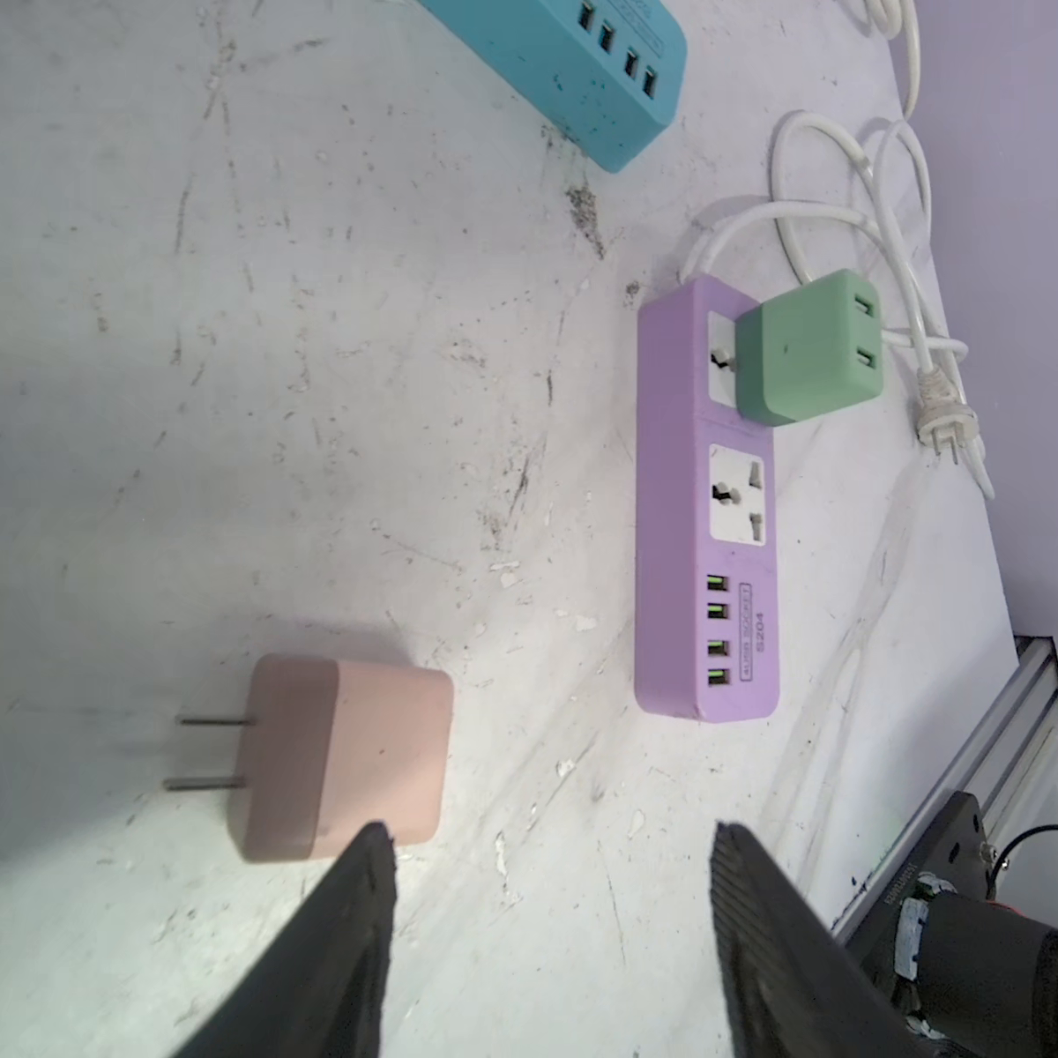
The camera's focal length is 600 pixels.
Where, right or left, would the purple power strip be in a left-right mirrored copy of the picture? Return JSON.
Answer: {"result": "left"}
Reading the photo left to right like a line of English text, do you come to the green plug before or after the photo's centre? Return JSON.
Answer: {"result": "after"}
